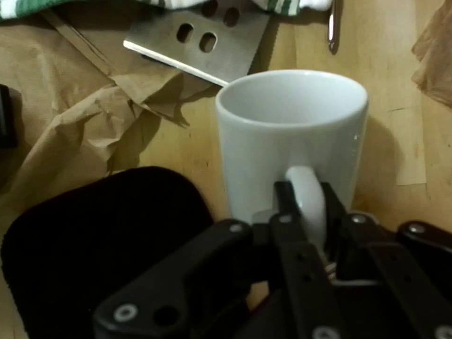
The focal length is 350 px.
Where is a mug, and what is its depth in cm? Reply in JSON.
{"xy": [263, 155], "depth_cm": 16.3}
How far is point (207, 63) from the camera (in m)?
0.240
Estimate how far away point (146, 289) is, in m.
0.091
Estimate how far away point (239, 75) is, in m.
0.240
